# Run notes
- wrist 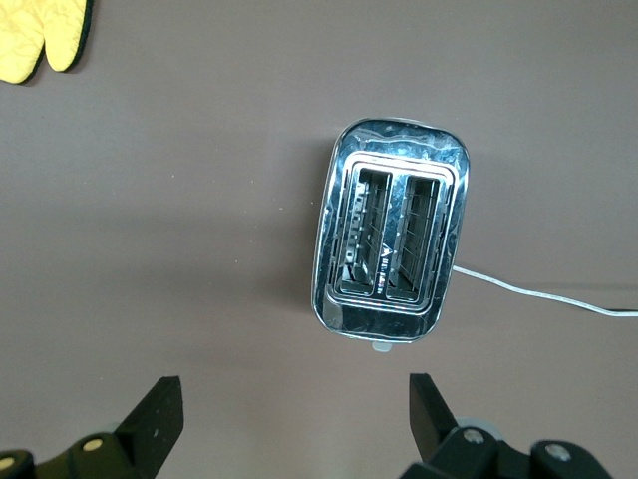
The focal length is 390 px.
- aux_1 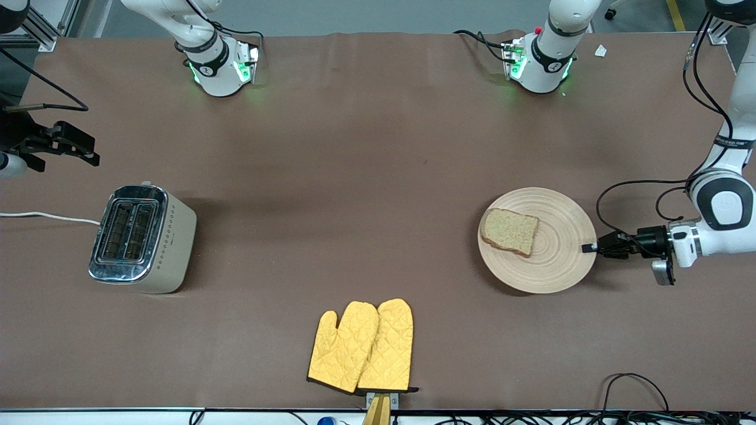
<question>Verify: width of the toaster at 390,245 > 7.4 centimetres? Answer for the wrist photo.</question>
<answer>Yes</answer>
